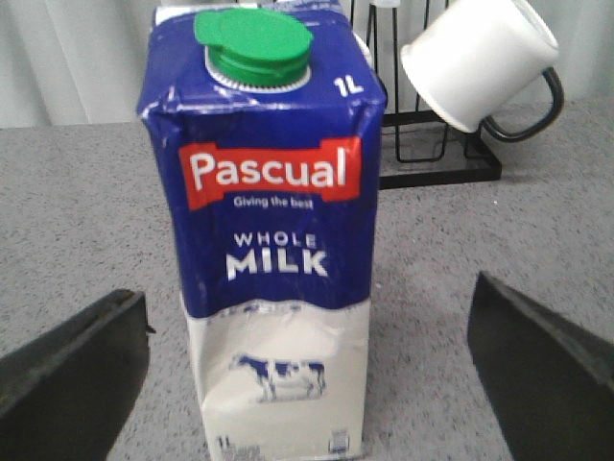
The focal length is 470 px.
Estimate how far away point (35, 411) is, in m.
0.063
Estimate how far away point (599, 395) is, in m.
0.063
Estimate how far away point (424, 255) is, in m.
0.360
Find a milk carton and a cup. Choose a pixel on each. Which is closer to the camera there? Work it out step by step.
Milk carton: at (261, 105), depth: about 13.6 cm
Cup: at (484, 48), depth: about 34.2 cm
Depths: 13.6 < 34.2
Closer to the camera: milk carton
